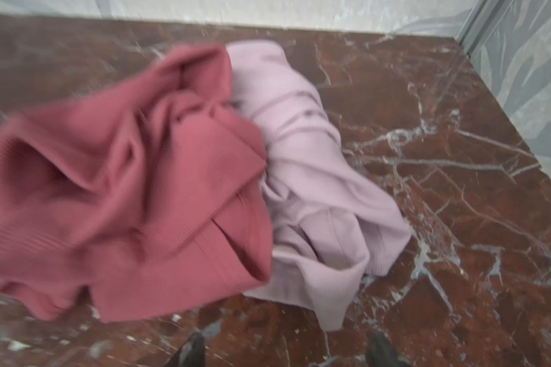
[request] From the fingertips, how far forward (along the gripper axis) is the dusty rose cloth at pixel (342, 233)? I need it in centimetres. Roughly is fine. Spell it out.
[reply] eight centimetres
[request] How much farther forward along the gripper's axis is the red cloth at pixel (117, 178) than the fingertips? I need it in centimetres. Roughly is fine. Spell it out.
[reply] six centimetres
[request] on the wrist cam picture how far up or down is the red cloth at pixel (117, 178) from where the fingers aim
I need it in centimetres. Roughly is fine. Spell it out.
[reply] up: four centimetres
